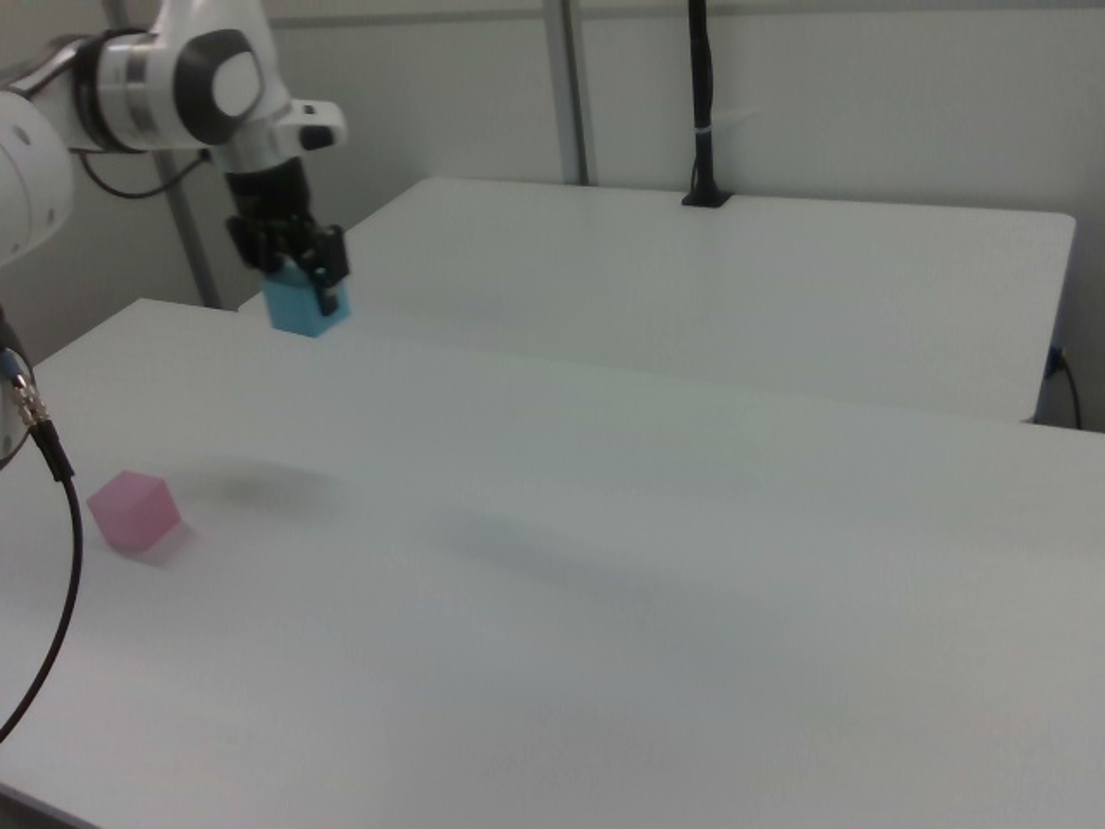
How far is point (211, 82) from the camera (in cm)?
86.4
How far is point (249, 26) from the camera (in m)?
0.93
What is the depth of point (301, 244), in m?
1.06
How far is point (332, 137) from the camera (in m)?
1.01
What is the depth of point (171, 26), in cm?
87.2
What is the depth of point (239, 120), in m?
0.90
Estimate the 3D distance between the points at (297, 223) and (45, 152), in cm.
37.3
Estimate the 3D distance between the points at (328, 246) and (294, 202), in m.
0.05
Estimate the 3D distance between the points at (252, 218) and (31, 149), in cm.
36.4
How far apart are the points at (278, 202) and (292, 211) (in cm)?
1.7
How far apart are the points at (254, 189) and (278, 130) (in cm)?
6.5
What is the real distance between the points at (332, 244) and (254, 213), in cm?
8.0
